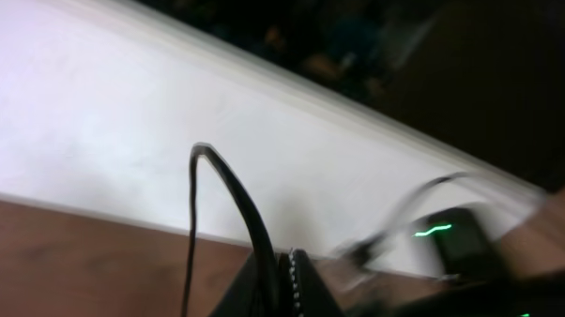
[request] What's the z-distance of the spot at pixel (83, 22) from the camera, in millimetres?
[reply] 385 millimetres
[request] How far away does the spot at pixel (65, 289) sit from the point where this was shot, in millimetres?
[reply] 446 millimetres
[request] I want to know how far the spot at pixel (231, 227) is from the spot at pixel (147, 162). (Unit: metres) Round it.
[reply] 0.23 metres
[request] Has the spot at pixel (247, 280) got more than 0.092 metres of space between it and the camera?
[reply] no
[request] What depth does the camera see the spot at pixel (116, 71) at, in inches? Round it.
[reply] 17 inches
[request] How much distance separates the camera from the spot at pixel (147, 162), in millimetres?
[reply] 522 millimetres
